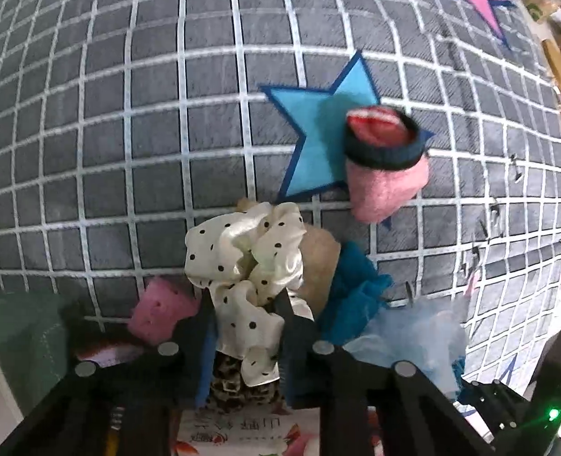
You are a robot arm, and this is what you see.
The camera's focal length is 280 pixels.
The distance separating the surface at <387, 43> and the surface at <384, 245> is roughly 16.6 centimeters.
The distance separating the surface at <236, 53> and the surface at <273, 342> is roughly 18.7 centimeters.
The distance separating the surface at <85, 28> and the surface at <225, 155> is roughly 18.6 centimeters.
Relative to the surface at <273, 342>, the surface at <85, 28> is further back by 5.5 centimeters.
